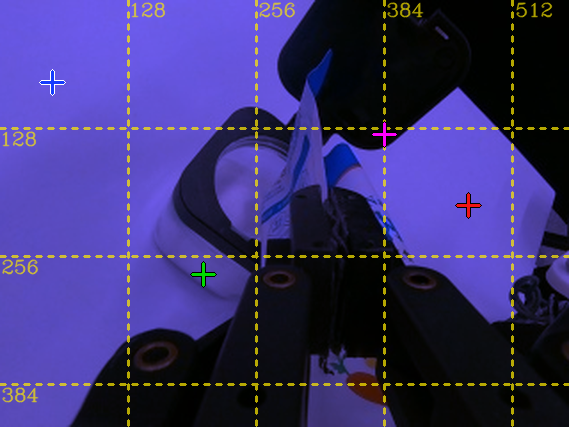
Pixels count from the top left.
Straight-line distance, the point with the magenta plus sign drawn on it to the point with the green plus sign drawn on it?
5.1 inches or so.
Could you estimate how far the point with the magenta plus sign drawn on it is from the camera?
7.9 inches, roughly.
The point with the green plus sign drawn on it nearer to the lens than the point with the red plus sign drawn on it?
Yes.
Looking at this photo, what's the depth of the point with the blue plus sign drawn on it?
It's roughly 9.5 inches from the lens.
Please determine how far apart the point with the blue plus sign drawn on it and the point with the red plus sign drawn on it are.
I'd say 14.4 inches.
